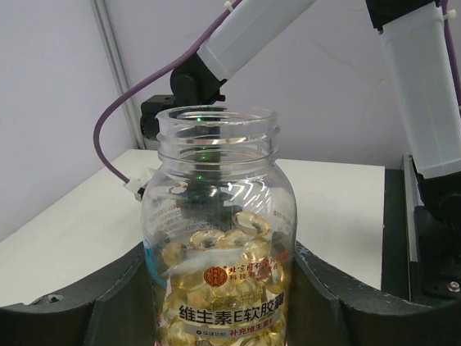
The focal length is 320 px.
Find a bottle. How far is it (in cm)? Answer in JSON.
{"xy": [219, 219], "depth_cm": 9.0}
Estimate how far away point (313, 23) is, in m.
0.666
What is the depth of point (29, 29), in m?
0.673
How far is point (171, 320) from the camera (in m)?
0.102
